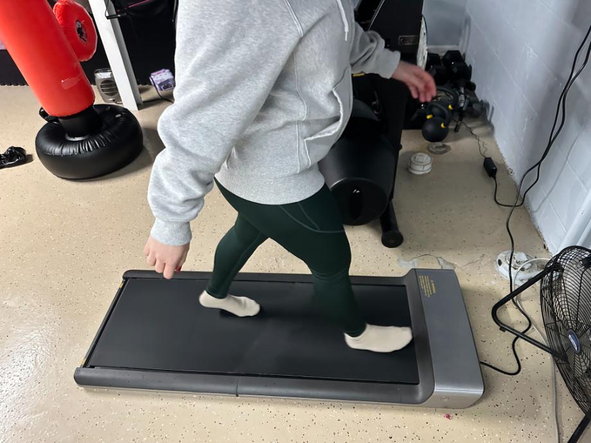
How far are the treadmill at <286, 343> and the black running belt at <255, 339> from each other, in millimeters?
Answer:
112mm
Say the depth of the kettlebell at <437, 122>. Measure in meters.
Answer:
2.904m
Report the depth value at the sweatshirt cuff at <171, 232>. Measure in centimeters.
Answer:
141.0cm
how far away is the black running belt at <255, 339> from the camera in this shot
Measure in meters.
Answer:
2.021m
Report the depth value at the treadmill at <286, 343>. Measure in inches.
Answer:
79.0in
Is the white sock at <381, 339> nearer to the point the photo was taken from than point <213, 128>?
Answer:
No
